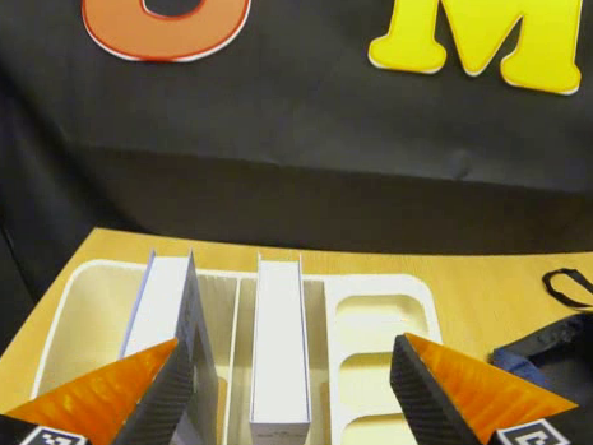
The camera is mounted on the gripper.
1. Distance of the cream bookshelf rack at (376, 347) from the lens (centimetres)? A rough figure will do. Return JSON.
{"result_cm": 31}
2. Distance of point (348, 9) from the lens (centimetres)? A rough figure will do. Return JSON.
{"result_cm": 46}
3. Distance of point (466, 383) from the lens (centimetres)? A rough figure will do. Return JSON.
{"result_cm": 11}
